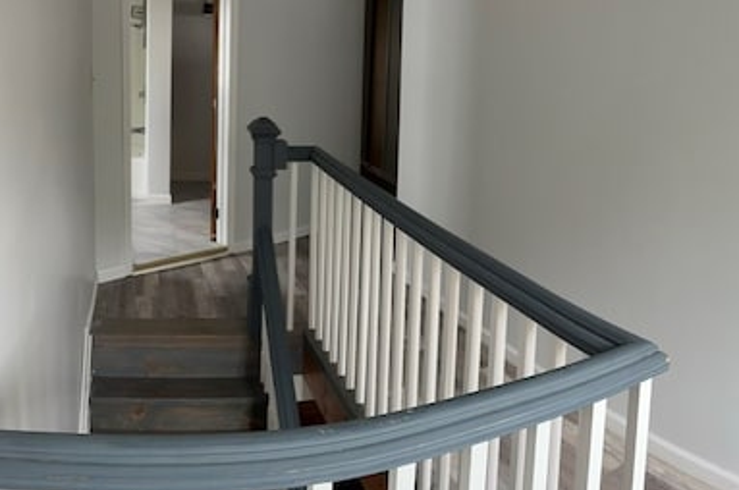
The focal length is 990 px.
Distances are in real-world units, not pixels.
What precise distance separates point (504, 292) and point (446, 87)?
335 centimetres

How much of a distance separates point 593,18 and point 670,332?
4.25 ft

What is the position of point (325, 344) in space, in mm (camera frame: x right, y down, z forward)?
(-179, 401, 3988)

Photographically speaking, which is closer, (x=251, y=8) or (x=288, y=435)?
(x=288, y=435)

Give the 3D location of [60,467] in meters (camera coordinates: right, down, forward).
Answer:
(-0.36, 0.26, 1.16)

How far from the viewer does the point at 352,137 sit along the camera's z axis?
7.09 m

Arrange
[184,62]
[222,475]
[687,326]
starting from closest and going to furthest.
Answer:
[222,475] → [687,326] → [184,62]

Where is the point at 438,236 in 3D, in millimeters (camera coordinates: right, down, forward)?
(161, -19, 2303)

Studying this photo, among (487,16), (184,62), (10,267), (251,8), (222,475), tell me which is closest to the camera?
(222,475)

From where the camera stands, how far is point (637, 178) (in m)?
3.71

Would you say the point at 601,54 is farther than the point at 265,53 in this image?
No

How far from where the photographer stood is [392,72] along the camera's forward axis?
9.52 metres

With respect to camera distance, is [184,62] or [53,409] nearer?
[53,409]

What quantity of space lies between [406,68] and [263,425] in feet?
6.47

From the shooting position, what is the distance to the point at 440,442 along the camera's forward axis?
131 centimetres

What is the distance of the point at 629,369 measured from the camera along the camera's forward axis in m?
1.54

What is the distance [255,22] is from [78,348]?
2.82m

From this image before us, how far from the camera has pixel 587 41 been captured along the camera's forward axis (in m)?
4.02

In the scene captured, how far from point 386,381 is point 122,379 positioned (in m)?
1.89

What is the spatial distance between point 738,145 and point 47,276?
2.19 metres

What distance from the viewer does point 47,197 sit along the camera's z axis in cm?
287

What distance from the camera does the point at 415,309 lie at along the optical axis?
105 inches

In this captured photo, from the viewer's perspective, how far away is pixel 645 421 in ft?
5.35
